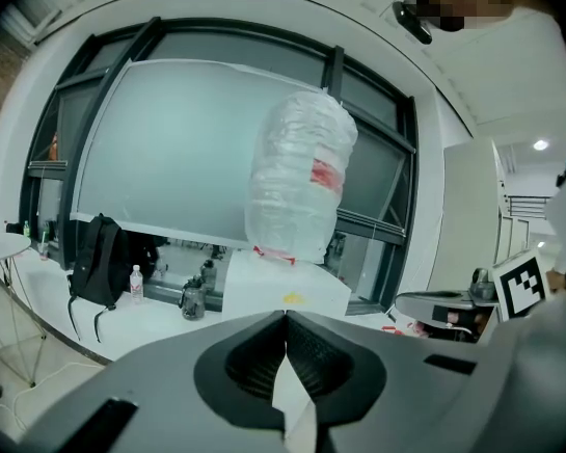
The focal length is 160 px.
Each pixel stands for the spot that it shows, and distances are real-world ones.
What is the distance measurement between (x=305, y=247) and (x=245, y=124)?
898 mm

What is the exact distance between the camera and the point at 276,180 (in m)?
0.335

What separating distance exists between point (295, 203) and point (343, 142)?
204 millimetres

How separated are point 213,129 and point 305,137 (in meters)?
0.780

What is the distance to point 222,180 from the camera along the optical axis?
0.855 m

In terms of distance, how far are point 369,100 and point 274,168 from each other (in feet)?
5.137

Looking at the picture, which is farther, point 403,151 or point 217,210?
point 403,151

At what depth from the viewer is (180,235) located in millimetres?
815

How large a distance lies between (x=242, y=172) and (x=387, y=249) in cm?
136.8

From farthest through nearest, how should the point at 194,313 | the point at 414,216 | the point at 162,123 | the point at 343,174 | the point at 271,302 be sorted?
the point at 414,216, the point at 162,123, the point at 194,313, the point at 343,174, the point at 271,302

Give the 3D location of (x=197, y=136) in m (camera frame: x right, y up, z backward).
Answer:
(-0.505, 0.540, -0.800)

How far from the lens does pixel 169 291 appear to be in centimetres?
79.1

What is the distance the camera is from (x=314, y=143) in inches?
13.05

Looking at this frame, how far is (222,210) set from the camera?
86.7 centimetres

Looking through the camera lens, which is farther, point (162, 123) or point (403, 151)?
point (403, 151)

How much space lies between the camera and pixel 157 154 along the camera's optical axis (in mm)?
748

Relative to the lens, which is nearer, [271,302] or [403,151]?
[271,302]

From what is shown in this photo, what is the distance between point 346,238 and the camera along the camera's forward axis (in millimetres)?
1388

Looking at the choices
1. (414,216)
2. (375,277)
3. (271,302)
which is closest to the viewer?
(271,302)

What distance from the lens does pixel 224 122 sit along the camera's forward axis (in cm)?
82.9

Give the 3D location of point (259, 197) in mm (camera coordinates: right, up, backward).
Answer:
(-55, 66, -354)

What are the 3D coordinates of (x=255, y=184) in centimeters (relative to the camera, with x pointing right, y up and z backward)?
(-6.4, 10.0, -36.3)

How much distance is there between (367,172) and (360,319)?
1146 millimetres
